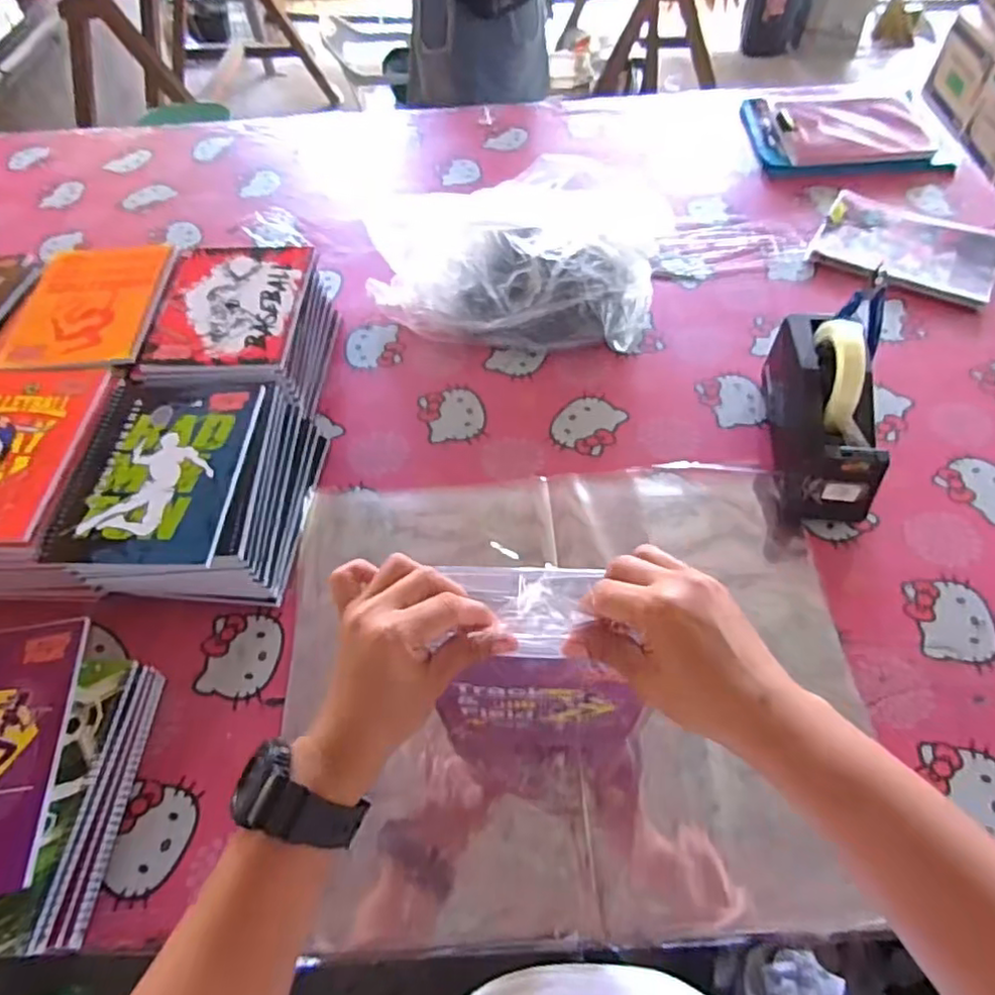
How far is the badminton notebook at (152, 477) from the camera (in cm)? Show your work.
Edges: (42, 559), (262, 386)
Actual size: about 25.6 cm
Size in pixels = sqrt((262 - 42)^2 + (559 - 386)^2) = 280 px
Focal length: about 640 px
Distance = focal length * actual size / size in pixels = 640 * 25.6 / 280 = 58.5 cm
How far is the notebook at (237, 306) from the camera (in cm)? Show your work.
Edges: (140, 364), (312, 250)
Actual size: about 22.7 cm
Size in pixels = sqrt((312 - 140)^2 + (364 - 250)^2) = 206 px
Distance = focal length * actual size / size in pixels = 640 * 22.7 / 206 = 70.5 cm
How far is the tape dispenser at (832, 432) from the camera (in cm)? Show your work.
Edges: (807, 315), (836, 523)
Actual size: about 20.7 cm
Size in pixels = sqrt((836 - 807)^2 + (523 - 315)^2) = 210 px
Distance = focal length * actual size / size in pixels = 640 * 20.7 / 210 = 63.1 cm
